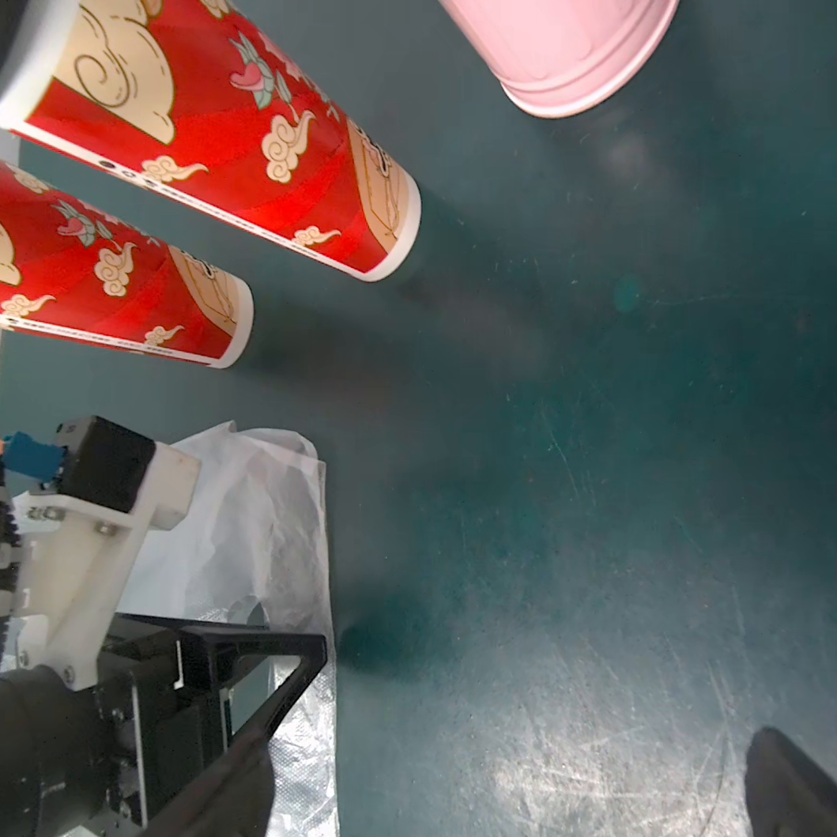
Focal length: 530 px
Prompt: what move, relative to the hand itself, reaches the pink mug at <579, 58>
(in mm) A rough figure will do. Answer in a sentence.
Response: Using the gripper's own axes, the move from the fingertips to the pink mug at <579, 58> is 33 mm to the right, 131 mm up and 210 mm forward.

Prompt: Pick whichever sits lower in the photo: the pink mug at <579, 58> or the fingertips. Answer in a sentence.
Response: In the photo, the fingertips appear lower than the pink mug at <579, 58>.

